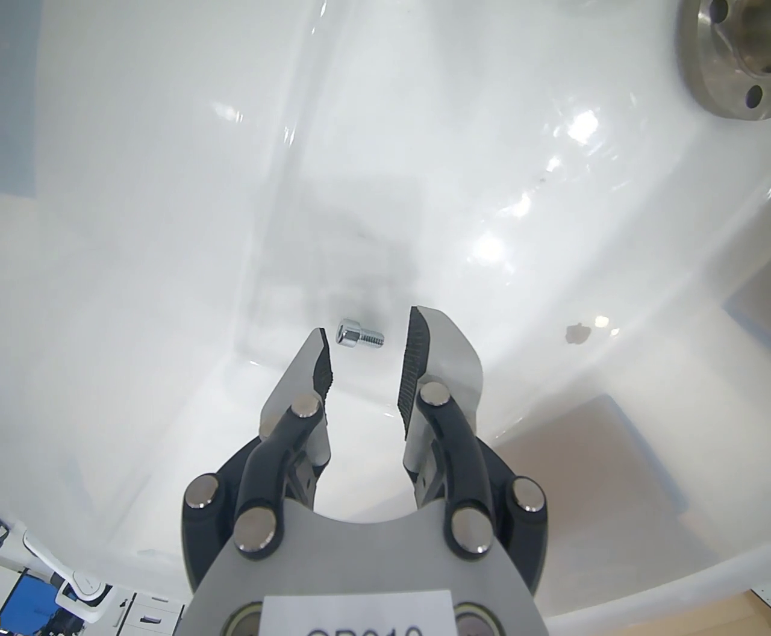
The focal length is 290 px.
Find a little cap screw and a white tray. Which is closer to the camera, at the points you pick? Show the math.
Little cap screw: pixel (359, 335), depth ≈ 14.6 cm
White tray: pixel (150, 181), depth ≈ 10.8 cm
Compare the depths: 10.8 < 14.6
Answer: white tray
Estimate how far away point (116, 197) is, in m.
0.11
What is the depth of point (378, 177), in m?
0.11
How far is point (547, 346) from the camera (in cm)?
14.6
